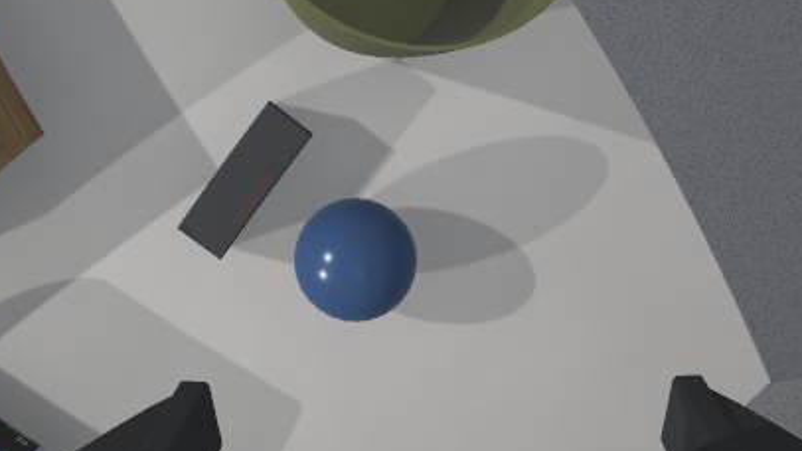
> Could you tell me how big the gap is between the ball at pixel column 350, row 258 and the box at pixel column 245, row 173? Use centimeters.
About 1.8 cm
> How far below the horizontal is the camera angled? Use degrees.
About 76 degrees
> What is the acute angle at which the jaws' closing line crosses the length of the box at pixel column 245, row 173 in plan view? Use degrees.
About 50 degrees
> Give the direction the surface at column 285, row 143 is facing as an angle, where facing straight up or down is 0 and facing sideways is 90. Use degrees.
About 0 degrees
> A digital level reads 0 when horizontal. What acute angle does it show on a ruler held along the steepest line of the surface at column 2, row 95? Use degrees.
About 90 degrees
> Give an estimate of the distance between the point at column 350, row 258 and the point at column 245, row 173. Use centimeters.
About 5.2 cm
